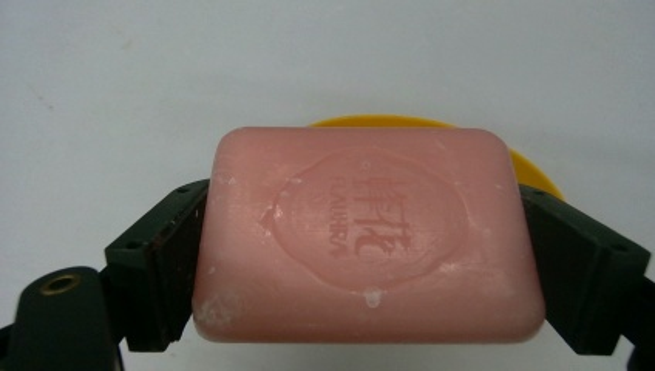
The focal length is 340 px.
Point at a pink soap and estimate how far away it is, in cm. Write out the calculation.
Location: (366, 249)
Endpoints: (203, 235), (527, 235)
Span in pixels = 527 - 203 = 324 px
Physical span ≈ 7.2 cm
Distance = focal length * physical span / span in pixels = 340 * 7.2 / 324 = 7.6 cm
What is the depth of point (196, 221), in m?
0.080
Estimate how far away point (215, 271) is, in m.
0.070
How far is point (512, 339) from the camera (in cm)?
6.9
